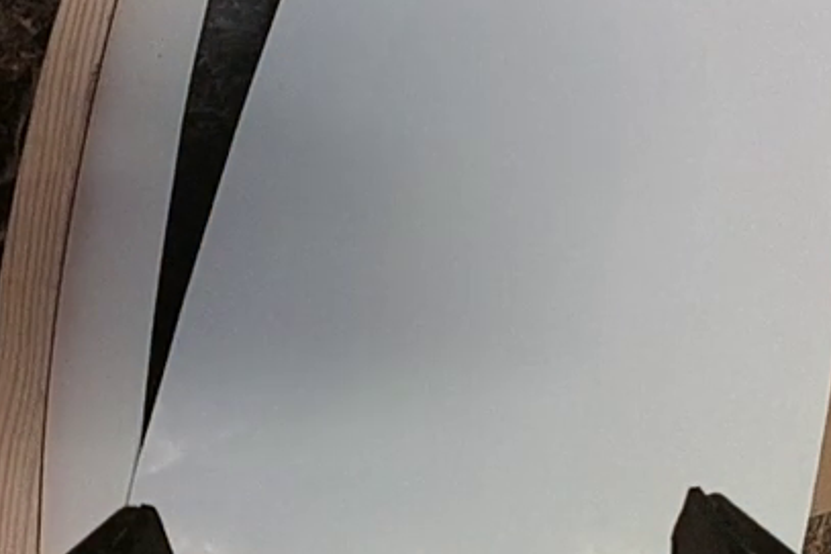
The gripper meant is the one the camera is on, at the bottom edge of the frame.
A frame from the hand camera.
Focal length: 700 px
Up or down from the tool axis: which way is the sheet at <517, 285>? down
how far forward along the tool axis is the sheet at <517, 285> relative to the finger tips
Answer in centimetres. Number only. 12.8
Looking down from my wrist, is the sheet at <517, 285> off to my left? Nope.
